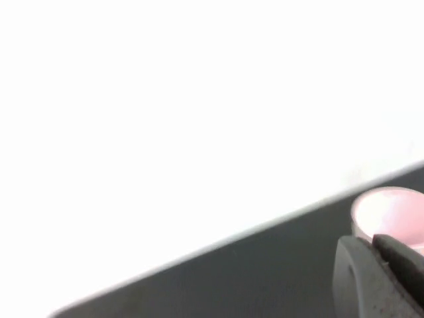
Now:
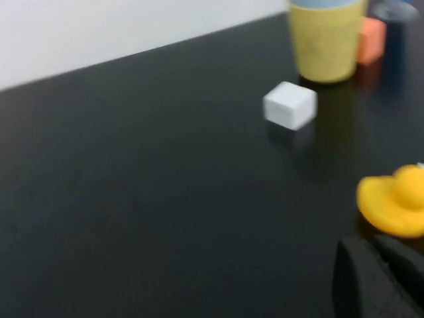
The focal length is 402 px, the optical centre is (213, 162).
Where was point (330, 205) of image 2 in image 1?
out of view
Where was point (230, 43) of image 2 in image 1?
[276, 251]
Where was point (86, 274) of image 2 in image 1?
out of view
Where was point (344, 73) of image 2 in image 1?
out of view
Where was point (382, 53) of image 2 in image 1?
out of view
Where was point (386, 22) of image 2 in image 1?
out of view
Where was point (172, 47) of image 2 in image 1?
[218, 255]
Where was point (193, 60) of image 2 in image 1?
[243, 280]
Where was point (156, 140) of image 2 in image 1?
out of view
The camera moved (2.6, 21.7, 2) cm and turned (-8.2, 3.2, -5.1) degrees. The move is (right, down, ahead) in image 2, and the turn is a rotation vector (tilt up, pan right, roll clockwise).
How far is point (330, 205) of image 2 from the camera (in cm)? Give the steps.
Same point in image 1: out of view, so can't triangulate
Estimated depth ≈ 30.5 cm
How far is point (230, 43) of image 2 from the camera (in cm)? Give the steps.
Same point in image 1: (276, 251)
Lens distortion: small
Without the rotation = (276, 251) rotated by (8.2, -3.2, 5.1) degrees = (247, 196)
Shift in y = 196 − 43 = 153 px
Pixels from centre = 196 − 162 = 34 px
Depth = (focal length × move down − pixels from centre × move ahead) ÷ shift = (402 × 21.7 − 34 × 2) ÷ 153 = (8723.4 − 68) ÷ 153 = 8655.4 ÷ 153 = 56.6 cm
